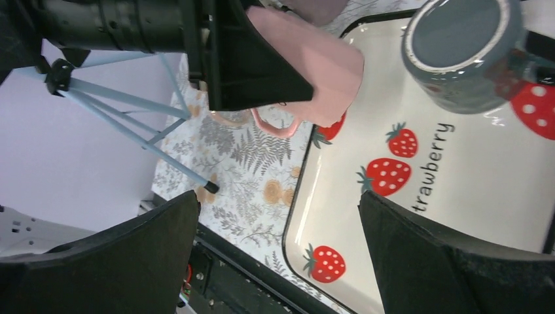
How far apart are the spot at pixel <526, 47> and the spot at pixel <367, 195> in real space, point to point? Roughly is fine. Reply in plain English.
distance from the spot at pixel <526, 47> to the spot at pixel <367, 195> is roughly 177 mm
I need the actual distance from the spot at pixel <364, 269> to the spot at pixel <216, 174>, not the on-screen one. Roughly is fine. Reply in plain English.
The direct distance between the spot at pixel <364, 269> and the spot at pixel <216, 174> works out to 351 mm.
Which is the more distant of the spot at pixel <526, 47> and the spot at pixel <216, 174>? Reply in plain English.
Between the spot at pixel <216, 174> and the spot at pixel <526, 47>, the one that lies farther from the camera is the spot at pixel <216, 174>.
